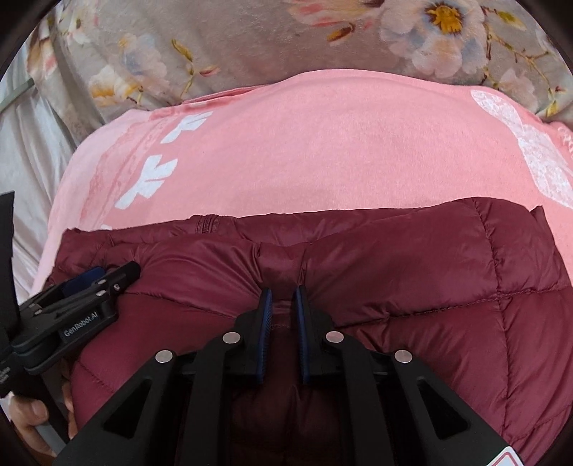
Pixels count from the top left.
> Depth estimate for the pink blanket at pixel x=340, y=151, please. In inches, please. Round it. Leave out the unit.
8
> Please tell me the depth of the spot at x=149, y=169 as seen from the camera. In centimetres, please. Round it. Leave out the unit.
30
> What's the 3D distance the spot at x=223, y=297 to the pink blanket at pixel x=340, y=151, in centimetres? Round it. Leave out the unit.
17
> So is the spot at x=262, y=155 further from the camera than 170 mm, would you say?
yes
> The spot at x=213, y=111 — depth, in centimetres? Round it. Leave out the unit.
35
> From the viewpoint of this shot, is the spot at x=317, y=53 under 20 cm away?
no
